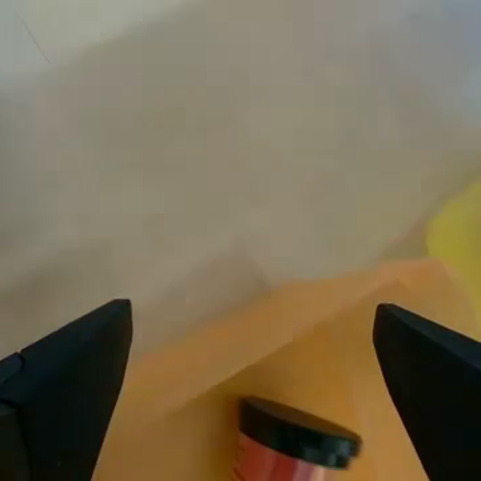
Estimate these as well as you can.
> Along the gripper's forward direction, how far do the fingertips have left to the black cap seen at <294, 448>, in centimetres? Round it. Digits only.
1
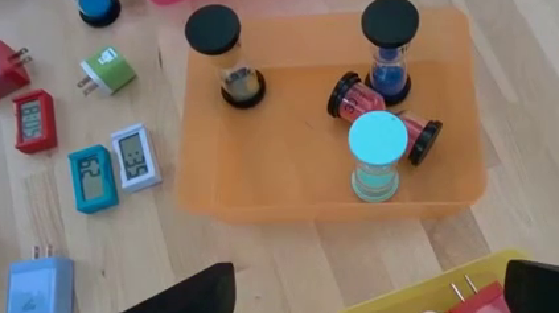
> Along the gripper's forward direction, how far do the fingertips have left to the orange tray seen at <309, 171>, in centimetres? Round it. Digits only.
31
